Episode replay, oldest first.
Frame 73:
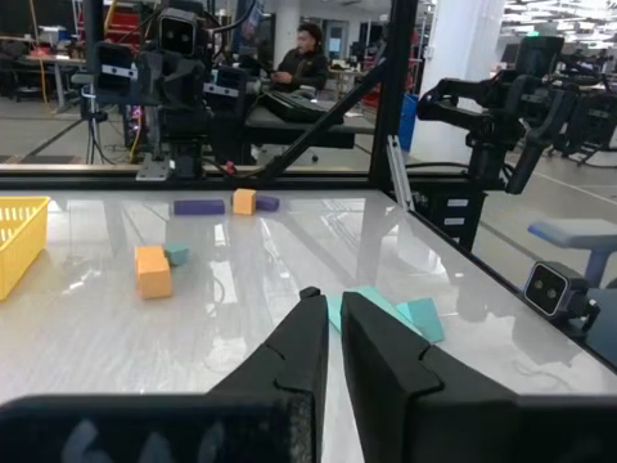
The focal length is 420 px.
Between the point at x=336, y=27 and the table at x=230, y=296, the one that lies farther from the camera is the point at x=336, y=27.
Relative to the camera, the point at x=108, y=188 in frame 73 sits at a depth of 76.6 centimeters.
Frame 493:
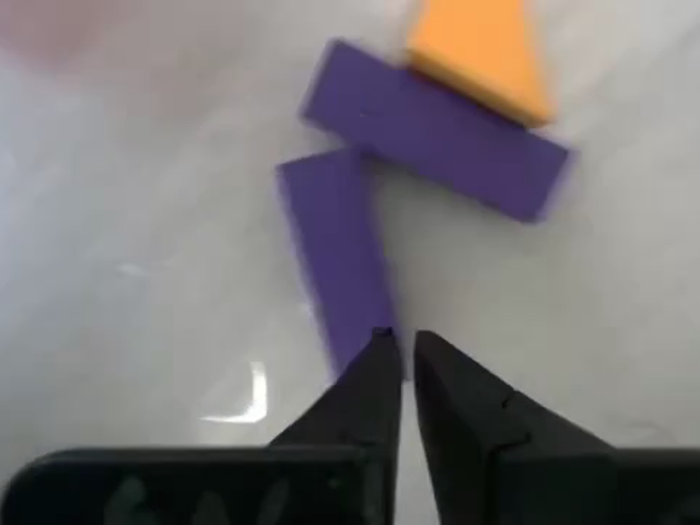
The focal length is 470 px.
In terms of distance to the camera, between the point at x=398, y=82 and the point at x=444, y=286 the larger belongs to the point at x=444, y=286.
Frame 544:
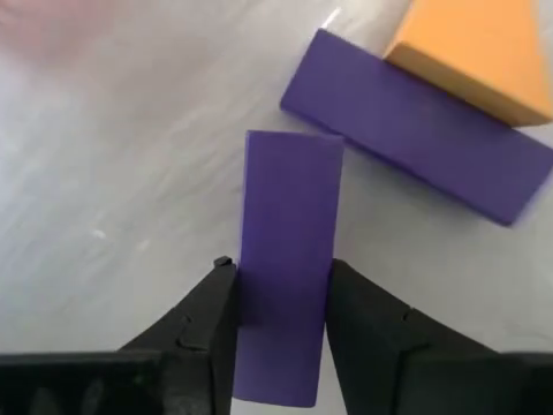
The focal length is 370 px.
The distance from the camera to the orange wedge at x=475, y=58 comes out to 9.2 centimeters.
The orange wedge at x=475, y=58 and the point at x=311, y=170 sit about 4.7 centimeters from each other.
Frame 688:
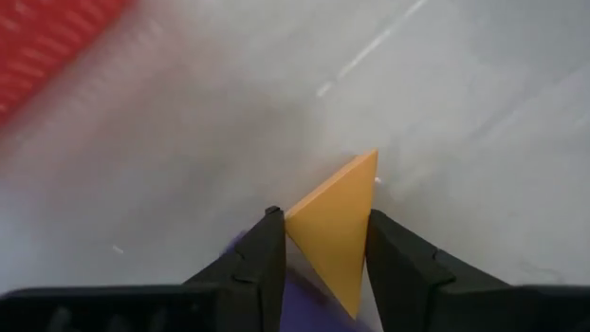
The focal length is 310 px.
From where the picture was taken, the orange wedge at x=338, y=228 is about 10.2 centimeters away.
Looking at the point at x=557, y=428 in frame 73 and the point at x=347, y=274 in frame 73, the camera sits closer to the point at x=557, y=428 in frame 73.
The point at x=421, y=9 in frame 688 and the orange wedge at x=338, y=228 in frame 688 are 10.9 centimeters apart.
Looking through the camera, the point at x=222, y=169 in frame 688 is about 13.8 centimeters away.
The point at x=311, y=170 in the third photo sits 9.3 centimeters from the camera.
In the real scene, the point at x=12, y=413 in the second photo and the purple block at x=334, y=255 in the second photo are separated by 14.4 centimeters, point to point.
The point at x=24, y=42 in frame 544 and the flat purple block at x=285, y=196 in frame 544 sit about 11.4 centimeters from each other.
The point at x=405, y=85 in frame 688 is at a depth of 13.8 centimeters.
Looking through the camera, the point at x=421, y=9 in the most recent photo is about 14.0 centimeters away.
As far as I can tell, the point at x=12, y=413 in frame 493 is 18.3 centimeters from the camera.
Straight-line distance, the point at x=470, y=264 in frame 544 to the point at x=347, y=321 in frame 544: 7.1 centimeters.
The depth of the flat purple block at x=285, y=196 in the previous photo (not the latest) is 9.4 centimeters.
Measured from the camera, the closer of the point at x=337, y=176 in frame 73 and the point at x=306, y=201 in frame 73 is the point at x=306, y=201 in frame 73.
